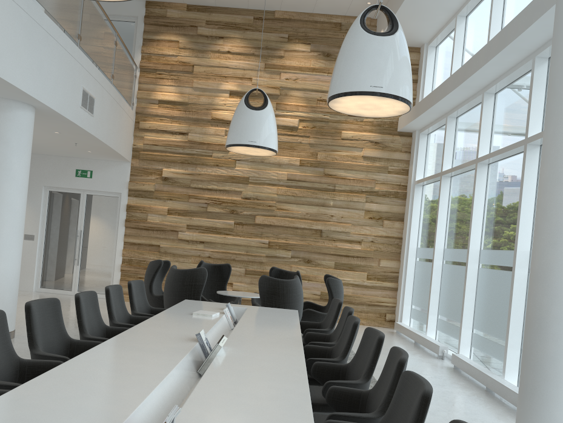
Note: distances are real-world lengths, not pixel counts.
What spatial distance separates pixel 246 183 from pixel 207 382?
899 centimetres

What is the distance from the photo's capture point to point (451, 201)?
972 cm

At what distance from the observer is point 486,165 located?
833cm

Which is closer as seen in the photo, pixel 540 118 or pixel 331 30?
pixel 540 118

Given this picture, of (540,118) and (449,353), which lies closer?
(540,118)

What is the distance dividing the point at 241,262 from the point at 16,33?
22.2 ft

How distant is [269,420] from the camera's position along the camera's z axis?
8.22 feet

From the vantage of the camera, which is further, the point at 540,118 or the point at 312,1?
the point at 312,1

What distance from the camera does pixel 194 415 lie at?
2480 mm

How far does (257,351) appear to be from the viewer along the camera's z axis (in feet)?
13.4

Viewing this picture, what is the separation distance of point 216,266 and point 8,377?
22.4ft

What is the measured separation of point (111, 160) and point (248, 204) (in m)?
3.24

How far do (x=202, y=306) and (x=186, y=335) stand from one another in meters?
2.05

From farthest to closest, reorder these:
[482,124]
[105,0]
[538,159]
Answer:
[482,124]
[538,159]
[105,0]

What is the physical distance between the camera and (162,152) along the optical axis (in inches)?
476

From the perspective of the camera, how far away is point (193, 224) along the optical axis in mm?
11938

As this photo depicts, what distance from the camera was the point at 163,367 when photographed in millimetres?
3339

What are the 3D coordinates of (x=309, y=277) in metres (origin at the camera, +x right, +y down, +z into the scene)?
(0.61, 1.43, 11.70)

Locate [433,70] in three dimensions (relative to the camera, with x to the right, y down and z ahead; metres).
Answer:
(3.22, -2.98, 11.61)

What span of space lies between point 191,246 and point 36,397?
941cm

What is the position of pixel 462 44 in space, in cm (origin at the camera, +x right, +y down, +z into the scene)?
(333, -305, 1006)

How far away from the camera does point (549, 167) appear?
453 cm

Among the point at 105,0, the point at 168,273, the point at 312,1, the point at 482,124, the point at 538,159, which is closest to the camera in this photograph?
the point at 105,0
